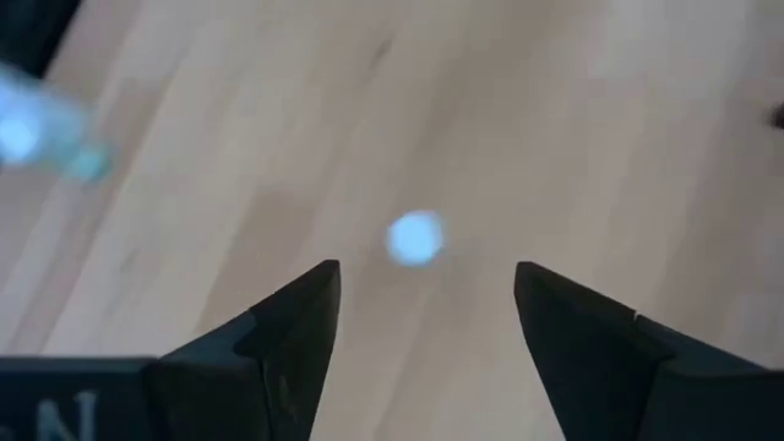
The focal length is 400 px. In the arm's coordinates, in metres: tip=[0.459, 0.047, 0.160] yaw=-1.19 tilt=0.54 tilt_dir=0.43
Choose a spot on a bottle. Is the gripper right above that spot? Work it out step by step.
Bottle: at (44, 121)
Where the gripper would land: (415, 287)
Gap right in the image ≈ -0.241 m
Gap up in the image ≈ 0.105 m
Image right, in the arm's axes = (cos(yaw), sin(yaw)) = (cos(-1.19), sin(-1.19)) = (0.372, -0.928)
Image up, in the arm's axes = (-sin(yaw), cos(yaw)) = (0.928, 0.372)
Move = gap right × image right + gap up × image up = -0.241 × (0.372, -0.928) + 0.105 × (0.928, 0.372) = (0.008, 0.263) m
Target = tip + move = (0.459, 0.047) + (0.008, 0.263) = (0.467, 0.310) m
Length of the move = √(0.008² + 0.263²) = 0.263 m
Lined up (within 0.02 m)? 0.263 ≥ 0.02, so no
